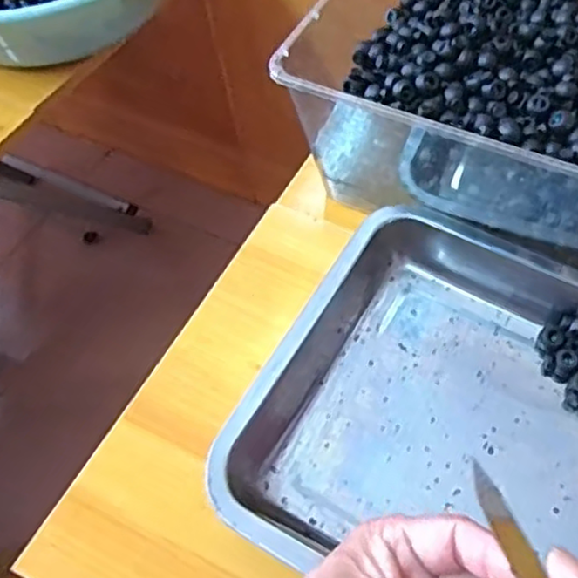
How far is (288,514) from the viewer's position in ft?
1.390

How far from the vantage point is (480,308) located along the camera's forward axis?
1.562 feet

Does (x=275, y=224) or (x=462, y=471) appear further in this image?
(x=275, y=224)

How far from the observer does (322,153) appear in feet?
1.637

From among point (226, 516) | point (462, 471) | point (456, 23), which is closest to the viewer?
point (226, 516)

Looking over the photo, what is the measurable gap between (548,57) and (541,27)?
2.6 centimetres

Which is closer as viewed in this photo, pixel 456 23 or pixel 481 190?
pixel 481 190

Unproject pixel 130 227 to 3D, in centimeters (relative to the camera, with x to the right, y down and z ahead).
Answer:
(-26.1, -10.8, 115.7)

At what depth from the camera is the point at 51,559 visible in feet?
1.398

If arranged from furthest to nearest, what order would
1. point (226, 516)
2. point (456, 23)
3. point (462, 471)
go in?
point (456, 23) > point (462, 471) > point (226, 516)

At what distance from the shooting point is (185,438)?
0.459m

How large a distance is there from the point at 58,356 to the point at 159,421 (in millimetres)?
631

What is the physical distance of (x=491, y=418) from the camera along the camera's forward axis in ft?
1.434

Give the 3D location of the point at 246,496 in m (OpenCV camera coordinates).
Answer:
(-0.023, 0.120, 0.419)

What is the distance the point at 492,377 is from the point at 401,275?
9.9cm

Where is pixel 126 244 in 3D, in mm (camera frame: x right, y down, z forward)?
(-268, -80, 1168)

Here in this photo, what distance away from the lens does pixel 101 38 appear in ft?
2.186

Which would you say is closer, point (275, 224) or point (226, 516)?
point (226, 516)

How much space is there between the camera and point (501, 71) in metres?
0.467

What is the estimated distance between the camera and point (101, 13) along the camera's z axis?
0.623 meters

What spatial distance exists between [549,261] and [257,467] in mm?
239

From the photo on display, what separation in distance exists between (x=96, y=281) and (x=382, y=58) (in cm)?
81.8

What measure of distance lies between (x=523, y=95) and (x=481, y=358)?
0.629ft
